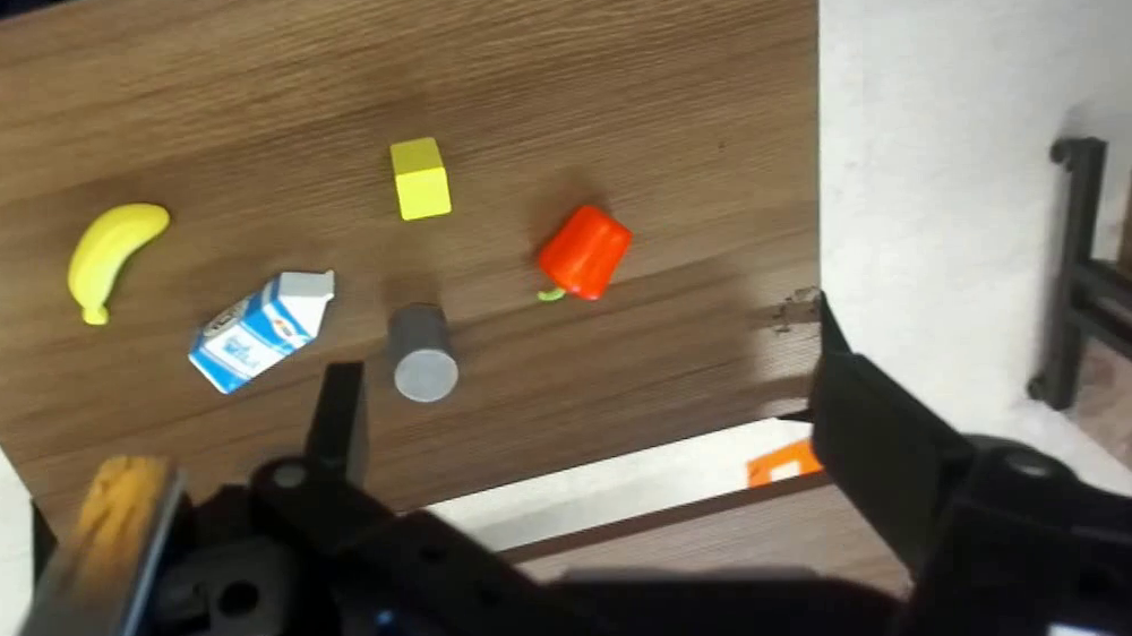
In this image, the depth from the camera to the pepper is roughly 56 cm.
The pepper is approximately 5 cm in width.
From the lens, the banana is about 52 cm away.
